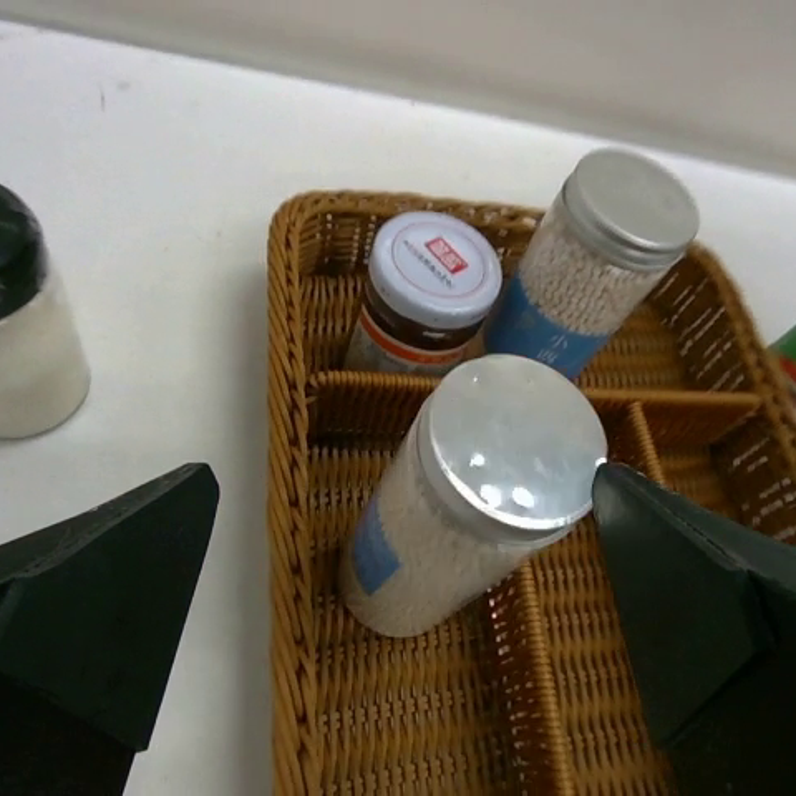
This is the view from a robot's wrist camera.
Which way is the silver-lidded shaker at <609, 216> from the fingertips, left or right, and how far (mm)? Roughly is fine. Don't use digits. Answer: right: seventy-nine millimetres
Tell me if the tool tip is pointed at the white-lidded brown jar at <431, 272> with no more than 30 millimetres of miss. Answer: no
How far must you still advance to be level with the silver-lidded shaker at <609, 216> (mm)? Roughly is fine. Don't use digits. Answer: one hundred thirty-nine millimetres
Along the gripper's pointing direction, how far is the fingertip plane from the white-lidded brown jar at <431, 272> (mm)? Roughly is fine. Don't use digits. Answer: one hundred forty-eight millimetres
